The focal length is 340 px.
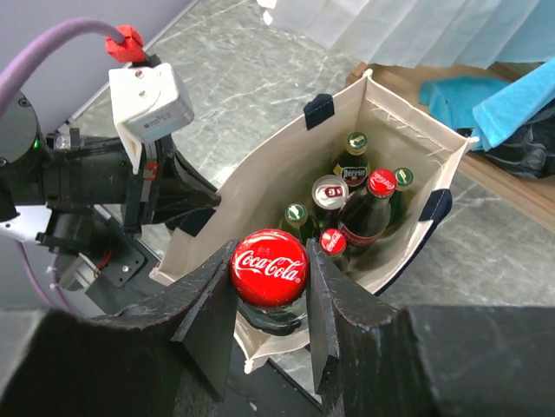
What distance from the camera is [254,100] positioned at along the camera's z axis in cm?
69.4

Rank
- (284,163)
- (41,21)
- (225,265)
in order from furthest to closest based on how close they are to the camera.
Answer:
(41,21) > (284,163) > (225,265)

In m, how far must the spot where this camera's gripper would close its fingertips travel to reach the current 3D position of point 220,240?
0.271

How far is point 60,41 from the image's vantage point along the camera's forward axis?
0.519 feet

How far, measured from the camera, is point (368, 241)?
0.437 metres

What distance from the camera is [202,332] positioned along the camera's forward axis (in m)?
0.087

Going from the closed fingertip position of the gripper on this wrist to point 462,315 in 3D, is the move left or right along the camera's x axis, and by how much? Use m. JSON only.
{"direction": "right", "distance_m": 0.023}

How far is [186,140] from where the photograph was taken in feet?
2.228

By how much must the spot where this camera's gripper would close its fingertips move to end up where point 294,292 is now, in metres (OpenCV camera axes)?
(0.009, 0.010, -0.035)

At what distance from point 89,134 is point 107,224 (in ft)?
0.752

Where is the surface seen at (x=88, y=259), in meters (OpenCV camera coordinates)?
(-0.352, 0.095, 0.610)

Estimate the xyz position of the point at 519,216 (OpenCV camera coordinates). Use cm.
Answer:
(40.7, 1.8, 58.4)

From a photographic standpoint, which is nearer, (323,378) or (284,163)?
(323,378)

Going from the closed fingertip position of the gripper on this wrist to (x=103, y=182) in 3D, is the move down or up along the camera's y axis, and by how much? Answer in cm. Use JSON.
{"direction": "up", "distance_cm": 3.7}

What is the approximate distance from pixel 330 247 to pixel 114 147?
218 mm

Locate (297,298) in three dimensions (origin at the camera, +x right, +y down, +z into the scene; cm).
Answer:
(0.4, 3.2, 11.7)

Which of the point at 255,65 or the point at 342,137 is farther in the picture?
the point at 255,65

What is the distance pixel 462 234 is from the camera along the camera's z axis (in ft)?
1.914

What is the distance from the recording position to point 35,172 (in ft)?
0.750

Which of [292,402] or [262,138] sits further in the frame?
[262,138]

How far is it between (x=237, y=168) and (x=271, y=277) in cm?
26.8

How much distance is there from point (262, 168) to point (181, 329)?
34.1 cm

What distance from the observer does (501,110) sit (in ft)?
1.299

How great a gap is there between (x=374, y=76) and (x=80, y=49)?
0.597 meters

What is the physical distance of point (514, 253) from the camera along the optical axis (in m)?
0.567

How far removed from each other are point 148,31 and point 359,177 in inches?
24.46

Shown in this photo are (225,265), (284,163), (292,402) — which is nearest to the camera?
(225,265)
